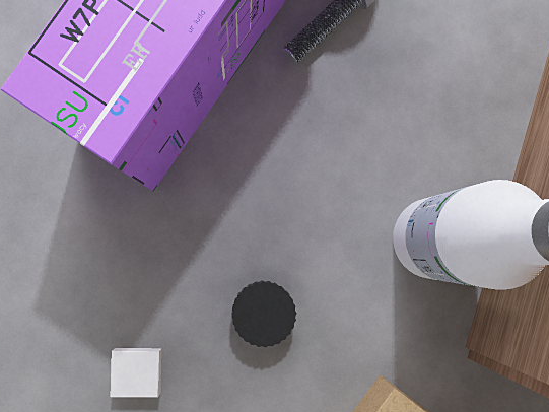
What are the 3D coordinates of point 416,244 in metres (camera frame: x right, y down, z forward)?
(0.091, 0.024, 0.446)

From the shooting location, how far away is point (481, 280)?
372 millimetres

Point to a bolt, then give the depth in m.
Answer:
[333, 15], 0.504 m

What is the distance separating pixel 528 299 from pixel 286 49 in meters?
0.236

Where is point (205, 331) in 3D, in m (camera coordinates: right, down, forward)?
(-0.050, 0.090, 0.506)

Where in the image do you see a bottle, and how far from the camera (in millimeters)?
(501, 234), 336 millimeters

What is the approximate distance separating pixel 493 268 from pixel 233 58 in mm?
224

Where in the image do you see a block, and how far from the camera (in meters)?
[136, 372], 0.486 meters

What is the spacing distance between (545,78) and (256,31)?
0.217 metres

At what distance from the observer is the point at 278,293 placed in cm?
48.5

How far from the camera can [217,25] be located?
14.64 inches

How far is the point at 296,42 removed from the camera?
50.4 centimetres

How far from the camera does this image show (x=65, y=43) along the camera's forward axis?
0.350m

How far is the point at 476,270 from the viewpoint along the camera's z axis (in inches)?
14.44

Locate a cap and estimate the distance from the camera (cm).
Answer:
(264, 314), 48.4 cm

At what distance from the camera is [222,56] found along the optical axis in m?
0.435

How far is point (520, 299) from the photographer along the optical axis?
1.452ft

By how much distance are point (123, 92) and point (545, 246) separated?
8.24 inches
